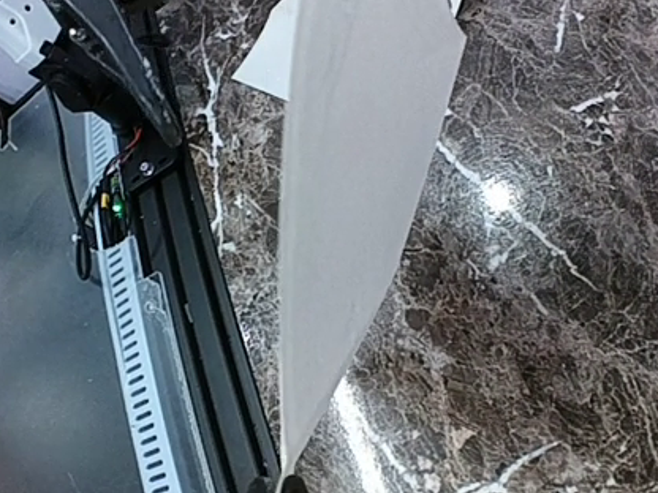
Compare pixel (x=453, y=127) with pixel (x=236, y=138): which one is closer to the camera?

pixel (x=453, y=127)

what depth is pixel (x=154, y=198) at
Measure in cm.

49.7 cm

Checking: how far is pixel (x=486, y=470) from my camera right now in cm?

30.8 cm

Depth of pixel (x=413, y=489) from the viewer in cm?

32.2 cm

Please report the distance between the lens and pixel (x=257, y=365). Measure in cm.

39.5 cm

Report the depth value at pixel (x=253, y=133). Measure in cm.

47.4 cm

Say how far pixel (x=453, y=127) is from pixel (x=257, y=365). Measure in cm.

23.0 cm

